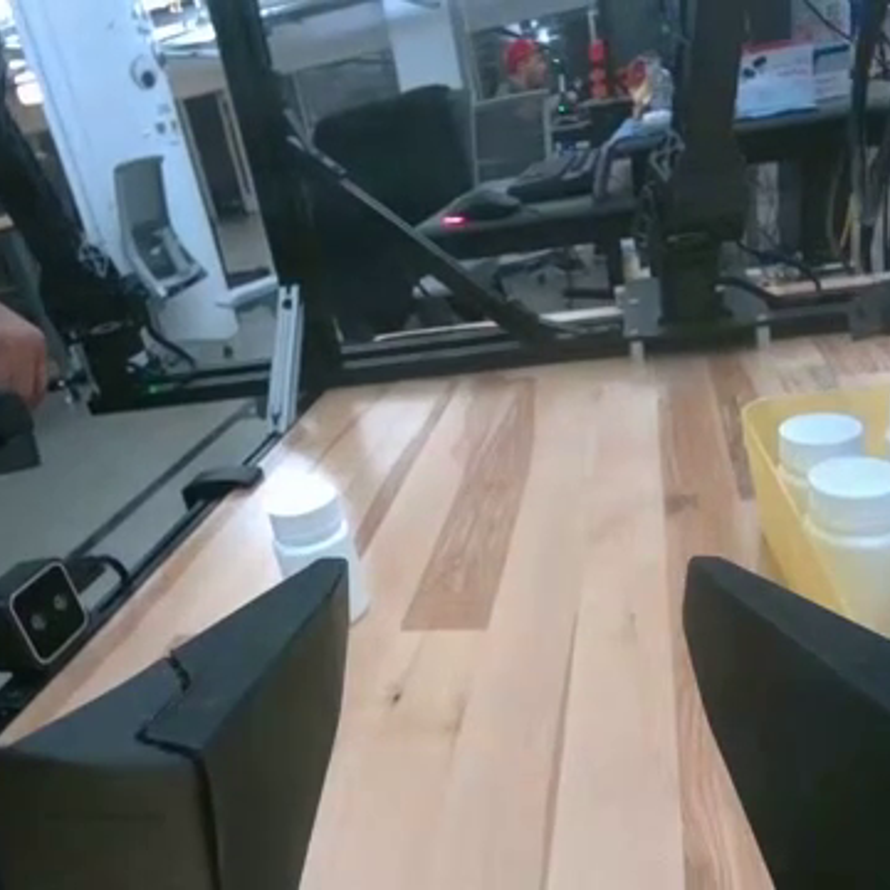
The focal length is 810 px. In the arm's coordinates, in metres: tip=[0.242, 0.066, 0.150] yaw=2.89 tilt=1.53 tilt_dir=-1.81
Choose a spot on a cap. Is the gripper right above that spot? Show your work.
Cap: at (854, 483)
Spot straight below the gripper: below the picture
Error right in the picture ~ 0.137 m
Error up in the picture ~ 0.193 m
Picture right, in the arm's axes = (cos(yaw), sin(yaw)) = (cos(2.89), sin(2.89)) = (-0.969, 0.249)
Picture up, in the arm's axes = (-sin(yaw), cos(yaw)) = (-0.249, -0.969)
Move = error right * picture right + error up * picture up = 0.137 * (-0.969, 0.249) + 0.193 * (-0.249, -0.969) = (-0.181, -0.153) m
Goal = tip + move = (0.242, 0.066) + (-0.181, -0.153) = (0.061, -0.087) m
Distance to move = sqrt((-0.181)**2 + (-0.153)**2) = 0.237 m
Lined up (within 0.02 m)? 0.237 >= 0.02, so no
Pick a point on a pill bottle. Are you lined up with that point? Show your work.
Pill bottle: at (822, 436)
Spot straight below the gripper: below the picture
Error right in the picture ~ 0.144 m
Error up in the picture ~ 0.238 m
Picture right, in the arm's axes = (cos(yaw), sin(yaw)) = (cos(2.89), sin(2.89)) = (-0.969, 0.249)
Picture up, in the arm's axes = (-sin(yaw), cos(yaw)) = (-0.249, -0.969)
Move = error right * picture right + error up * picture up = 0.144 * (-0.969, 0.249) + 0.238 * (-0.249, -0.969) = (-0.199, -0.195) m
Goal = tip + move = (0.242, 0.066) + (-0.199, -0.195) = (0.043, -0.129) m
Distance to move = sqrt((-0.199)**2 + (-0.195)**2) = 0.279 m
Lined up (within 0.02 m)? 0.279 >= 0.02, so no
